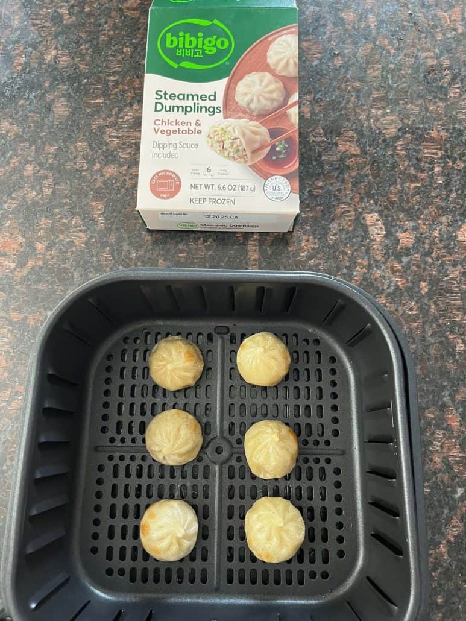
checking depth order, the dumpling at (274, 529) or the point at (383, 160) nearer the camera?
The dumpling at (274, 529), I think.
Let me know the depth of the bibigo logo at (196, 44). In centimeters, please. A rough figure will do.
About 47 centimeters.
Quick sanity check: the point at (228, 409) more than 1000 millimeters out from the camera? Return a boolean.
false
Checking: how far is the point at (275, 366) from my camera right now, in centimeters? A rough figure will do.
Approximately 47 centimeters.
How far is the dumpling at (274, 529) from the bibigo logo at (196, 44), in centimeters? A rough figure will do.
Best guess: 35 centimeters.
